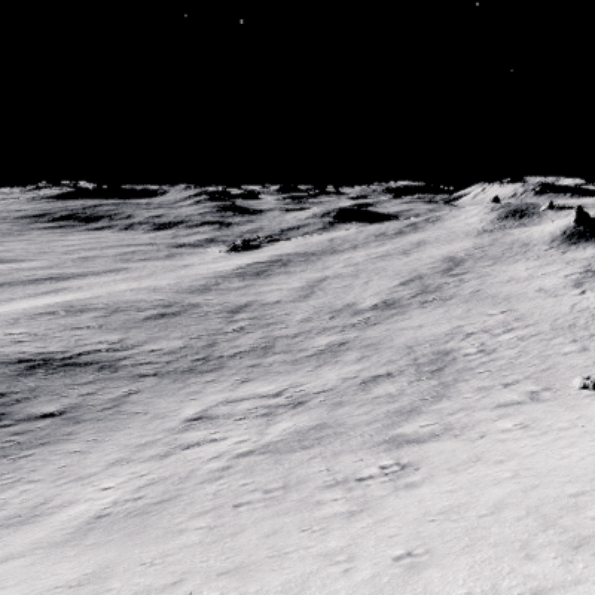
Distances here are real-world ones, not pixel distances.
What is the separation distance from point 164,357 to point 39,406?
30.4ft

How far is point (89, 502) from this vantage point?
20.0 m

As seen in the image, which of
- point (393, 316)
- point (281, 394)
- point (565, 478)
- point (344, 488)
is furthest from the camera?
point (393, 316)

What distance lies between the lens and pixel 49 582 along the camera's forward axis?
1457 cm

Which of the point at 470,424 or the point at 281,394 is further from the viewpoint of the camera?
the point at 281,394

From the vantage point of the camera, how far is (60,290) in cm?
8165

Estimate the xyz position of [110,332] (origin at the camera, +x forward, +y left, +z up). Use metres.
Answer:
(45.34, 15.79, -2.71)

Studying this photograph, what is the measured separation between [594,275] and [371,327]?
25012 mm

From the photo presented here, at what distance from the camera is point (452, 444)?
62.5 ft

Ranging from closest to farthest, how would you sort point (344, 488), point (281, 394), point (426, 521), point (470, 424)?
point (426, 521), point (344, 488), point (470, 424), point (281, 394)

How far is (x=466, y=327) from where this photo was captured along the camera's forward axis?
37.5 metres

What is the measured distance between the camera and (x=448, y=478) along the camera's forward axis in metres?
16.1

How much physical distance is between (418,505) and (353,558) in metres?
3.07

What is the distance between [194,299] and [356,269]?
24.5 m

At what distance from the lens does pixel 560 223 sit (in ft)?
236

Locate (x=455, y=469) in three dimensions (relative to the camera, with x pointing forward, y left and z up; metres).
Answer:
(16.66, -5.55, -5.85)

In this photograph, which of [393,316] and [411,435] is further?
[393,316]

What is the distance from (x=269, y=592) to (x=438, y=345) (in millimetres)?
25874

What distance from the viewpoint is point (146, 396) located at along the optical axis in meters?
31.0

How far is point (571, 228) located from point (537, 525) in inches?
2695

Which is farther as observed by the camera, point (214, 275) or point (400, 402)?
point (214, 275)

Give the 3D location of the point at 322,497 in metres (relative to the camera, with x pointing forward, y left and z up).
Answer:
(16.34, -0.95, -6.31)

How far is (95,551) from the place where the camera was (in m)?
15.9
